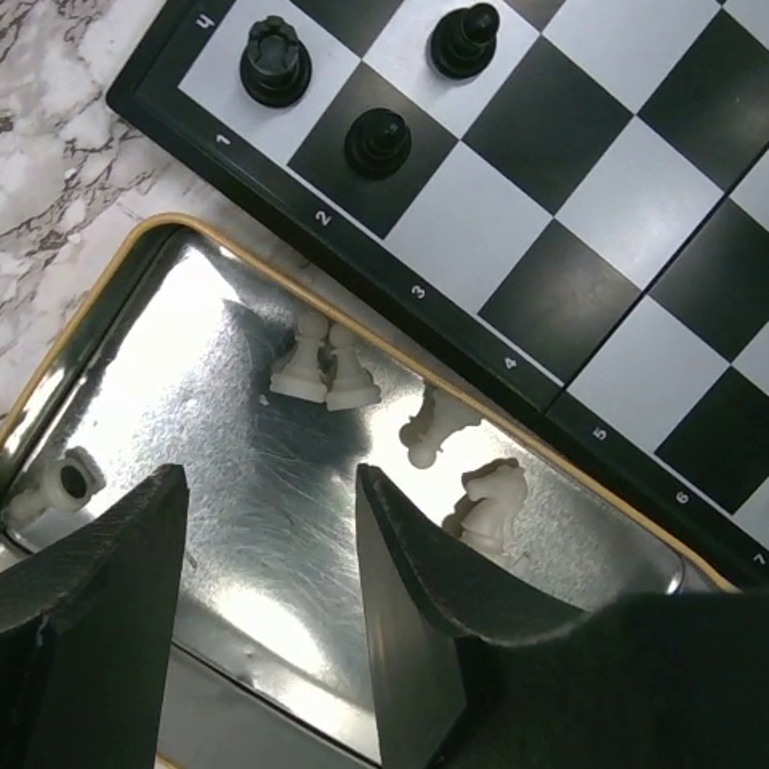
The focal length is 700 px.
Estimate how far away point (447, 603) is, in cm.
7.5
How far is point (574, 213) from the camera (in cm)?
17.8
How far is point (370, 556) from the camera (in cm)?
10.9
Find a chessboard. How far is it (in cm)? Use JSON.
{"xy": [633, 191], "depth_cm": 17.7}
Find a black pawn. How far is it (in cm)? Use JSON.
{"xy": [463, 31], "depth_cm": 16.1}
